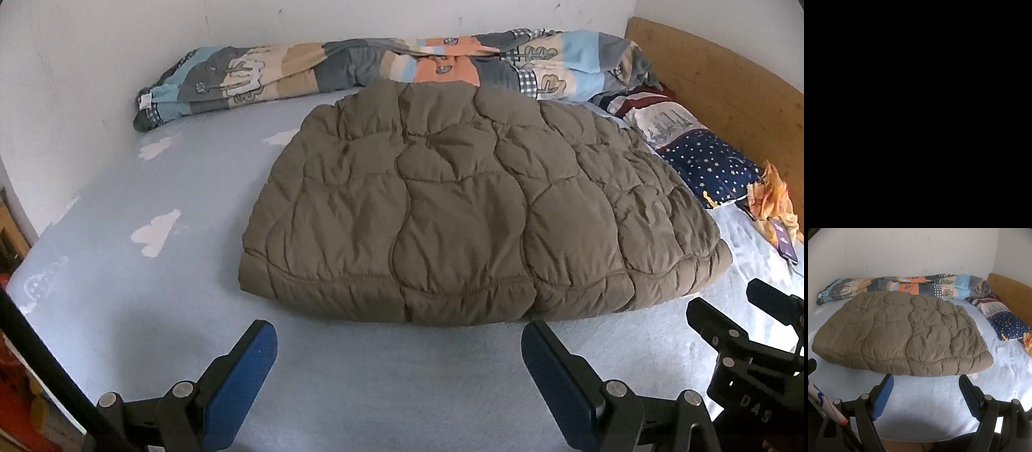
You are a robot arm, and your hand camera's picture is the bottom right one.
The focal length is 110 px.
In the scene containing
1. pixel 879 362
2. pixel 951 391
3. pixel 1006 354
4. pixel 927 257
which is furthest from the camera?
pixel 927 257

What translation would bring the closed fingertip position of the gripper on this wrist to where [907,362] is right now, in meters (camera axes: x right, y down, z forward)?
(-0.034, 0.001, 0.084)

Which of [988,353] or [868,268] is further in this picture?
[868,268]

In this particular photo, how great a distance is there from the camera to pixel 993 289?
38.18 inches

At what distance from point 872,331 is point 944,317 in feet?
0.681

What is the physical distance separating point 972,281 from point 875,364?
93.9 centimetres

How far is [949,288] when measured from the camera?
0.765 meters

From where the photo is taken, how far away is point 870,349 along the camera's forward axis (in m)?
0.211

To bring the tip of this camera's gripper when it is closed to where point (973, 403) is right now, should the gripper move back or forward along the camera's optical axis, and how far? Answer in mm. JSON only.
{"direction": "back", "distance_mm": 59}

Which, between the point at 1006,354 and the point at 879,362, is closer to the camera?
the point at 879,362

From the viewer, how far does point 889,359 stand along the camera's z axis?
20.7 cm

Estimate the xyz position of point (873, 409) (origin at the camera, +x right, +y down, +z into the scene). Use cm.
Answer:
(-3.5, 5.0, 5.9)

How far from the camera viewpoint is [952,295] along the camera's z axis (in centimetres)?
78.4

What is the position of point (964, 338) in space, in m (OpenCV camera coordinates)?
(0.115, -0.004, 0.257)

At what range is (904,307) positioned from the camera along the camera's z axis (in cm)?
30.7

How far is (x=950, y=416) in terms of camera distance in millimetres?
188

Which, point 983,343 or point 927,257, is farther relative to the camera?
point 927,257

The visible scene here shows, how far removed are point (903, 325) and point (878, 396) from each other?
0.201 meters

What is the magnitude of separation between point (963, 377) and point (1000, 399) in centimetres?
27.0

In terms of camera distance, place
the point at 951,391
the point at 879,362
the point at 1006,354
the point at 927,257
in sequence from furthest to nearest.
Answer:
the point at 927,257, the point at 1006,354, the point at 951,391, the point at 879,362

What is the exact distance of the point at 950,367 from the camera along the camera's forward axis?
0.707 ft

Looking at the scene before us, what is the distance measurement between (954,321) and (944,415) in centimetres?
26.1

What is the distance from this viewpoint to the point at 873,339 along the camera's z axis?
0.740 ft

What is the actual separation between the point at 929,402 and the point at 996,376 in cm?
24.8

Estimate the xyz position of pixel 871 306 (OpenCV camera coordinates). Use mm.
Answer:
(-166, -115, 322)

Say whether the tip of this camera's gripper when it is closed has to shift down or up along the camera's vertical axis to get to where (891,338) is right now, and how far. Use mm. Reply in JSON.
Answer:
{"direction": "up", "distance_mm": 48}

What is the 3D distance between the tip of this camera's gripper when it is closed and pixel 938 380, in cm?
15.3
